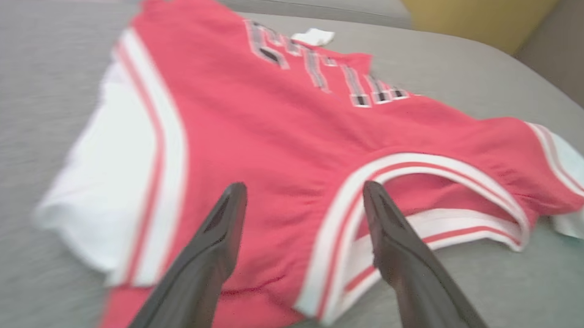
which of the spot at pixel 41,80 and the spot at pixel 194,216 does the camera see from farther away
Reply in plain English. Probably the spot at pixel 41,80.
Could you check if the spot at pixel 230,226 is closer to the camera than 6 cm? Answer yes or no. no
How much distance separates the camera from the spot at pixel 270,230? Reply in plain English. About 14.3 cm.
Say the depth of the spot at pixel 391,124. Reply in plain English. 22.1 cm or so.
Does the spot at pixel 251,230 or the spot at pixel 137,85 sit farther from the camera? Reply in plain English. That's the spot at pixel 137,85.
